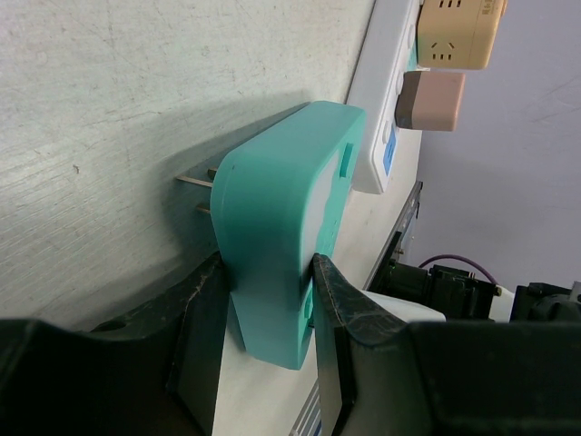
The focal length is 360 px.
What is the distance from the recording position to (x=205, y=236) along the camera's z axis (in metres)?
0.151

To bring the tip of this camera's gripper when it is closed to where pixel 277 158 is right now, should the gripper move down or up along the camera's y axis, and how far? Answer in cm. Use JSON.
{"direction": "up", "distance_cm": 3.7}

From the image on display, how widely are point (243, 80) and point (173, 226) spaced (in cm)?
6.9

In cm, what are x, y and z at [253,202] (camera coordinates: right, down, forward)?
(-0.9, -0.6, 10.8)

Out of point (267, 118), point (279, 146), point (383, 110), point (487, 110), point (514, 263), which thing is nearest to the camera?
point (279, 146)

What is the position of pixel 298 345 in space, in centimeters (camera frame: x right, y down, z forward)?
(0.7, 5.8, 16.6)

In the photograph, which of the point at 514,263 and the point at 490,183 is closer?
the point at 490,183

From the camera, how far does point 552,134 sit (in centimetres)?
61.4

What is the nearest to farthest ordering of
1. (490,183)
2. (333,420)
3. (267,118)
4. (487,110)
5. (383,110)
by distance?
(333,420)
(267,118)
(383,110)
(487,110)
(490,183)

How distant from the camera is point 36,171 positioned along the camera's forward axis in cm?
8.6

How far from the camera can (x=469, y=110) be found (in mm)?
653

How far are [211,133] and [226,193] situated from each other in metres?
0.042

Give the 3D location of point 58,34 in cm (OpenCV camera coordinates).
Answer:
(-5.4, -4.5, 8.4)

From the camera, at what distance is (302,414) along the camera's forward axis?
0.328 metres

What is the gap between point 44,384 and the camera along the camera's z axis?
40 mm

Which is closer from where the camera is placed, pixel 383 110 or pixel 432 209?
pixel 383 110

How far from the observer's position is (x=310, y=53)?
0.653 feet

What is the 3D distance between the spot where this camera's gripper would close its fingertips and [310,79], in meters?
0.117

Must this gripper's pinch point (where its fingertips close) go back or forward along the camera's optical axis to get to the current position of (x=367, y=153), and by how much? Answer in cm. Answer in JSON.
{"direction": "forward", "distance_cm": 9.9}

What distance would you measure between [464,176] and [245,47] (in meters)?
0.689

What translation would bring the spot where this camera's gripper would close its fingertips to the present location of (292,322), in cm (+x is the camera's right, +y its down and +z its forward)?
(0.9, 2.6, 0.1)

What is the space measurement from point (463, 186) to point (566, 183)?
170mm

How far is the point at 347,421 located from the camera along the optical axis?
7.1 centimetres

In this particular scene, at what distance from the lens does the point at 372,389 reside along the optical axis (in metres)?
0.053

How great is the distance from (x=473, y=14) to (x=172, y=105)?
0.891 ft

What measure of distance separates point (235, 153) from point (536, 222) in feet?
2.574

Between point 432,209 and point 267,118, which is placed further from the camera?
point 432,209
